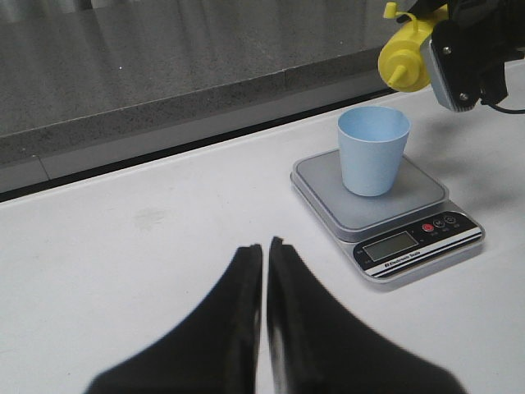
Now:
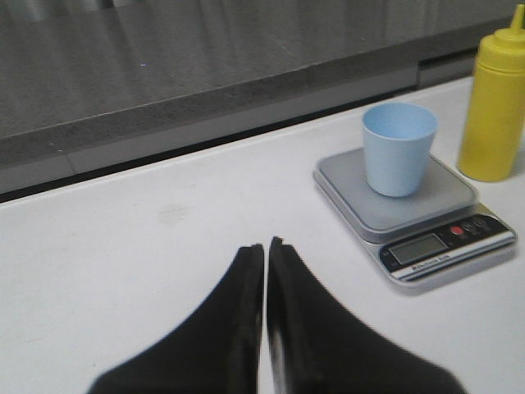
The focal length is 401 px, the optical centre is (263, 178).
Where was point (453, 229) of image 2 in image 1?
[424, 226]
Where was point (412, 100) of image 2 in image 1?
[387, 102]
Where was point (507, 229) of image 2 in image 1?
[475, 225]
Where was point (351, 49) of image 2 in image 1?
[327, 53]
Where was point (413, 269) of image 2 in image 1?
[386, 266]
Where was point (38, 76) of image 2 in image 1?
[12, 80]
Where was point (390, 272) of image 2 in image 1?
[363, 269]
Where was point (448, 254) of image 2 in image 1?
[419, 251]
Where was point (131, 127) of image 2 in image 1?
[108, 130]
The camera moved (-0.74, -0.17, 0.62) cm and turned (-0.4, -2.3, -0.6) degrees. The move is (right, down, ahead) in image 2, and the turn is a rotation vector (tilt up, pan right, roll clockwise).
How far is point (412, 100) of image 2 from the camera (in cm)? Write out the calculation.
In image 1: (387, 102)
Lens distortion: small
With the camera's turn undone = (387, 102) rotated by (0.4, 2.3, 0.6) degrees = (406, 99)
Disparity in x = 406 - 412 = -6 px, too small to triangulate
Depth ≈ 68.7 cm
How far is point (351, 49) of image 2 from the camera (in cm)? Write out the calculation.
In image 1: (327, 53)
Lens distortion: small
With the camera's turn undone = (327, 53) rotated by (0.4, 2.3, 0.6) degrees = (345, 50)
Disparity in x = 345 - 351 = -6 px, too small to triangulate
Depth ≈ 64.1 cm
